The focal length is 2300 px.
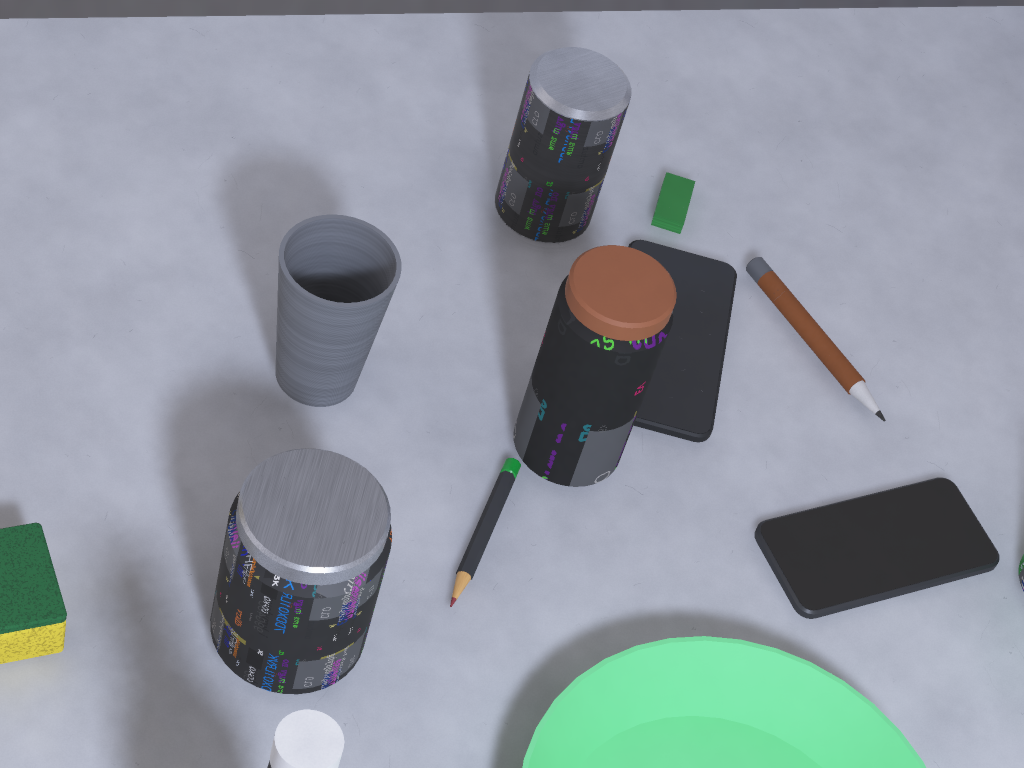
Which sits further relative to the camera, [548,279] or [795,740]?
[548,279]

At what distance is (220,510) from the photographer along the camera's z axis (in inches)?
52.50

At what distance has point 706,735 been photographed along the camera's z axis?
129.7 centimetres

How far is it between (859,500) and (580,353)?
0.233 meters

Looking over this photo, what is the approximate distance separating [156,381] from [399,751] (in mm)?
284

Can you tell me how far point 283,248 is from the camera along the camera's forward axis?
4.359ft

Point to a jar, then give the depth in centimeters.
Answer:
(594, 365), 130.4 centimeters

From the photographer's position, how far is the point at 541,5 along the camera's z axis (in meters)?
1.791

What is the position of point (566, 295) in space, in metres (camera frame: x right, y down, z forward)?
(0.031, -0.050, 1.299)

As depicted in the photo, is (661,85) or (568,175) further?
(661,85)

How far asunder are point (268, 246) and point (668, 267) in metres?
0.264

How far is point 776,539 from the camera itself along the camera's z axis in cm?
139.2

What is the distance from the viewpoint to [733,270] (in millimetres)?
1529

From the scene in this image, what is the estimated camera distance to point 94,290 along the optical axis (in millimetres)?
1419

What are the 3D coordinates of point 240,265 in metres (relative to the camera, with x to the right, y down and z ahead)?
(-0.172, -0.075, 1.456)

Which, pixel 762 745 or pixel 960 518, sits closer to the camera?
pixel 762 745

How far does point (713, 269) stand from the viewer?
1.526m

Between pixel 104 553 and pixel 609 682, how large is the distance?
294 mm

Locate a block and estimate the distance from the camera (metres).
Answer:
(673, 203), 1.554 metres
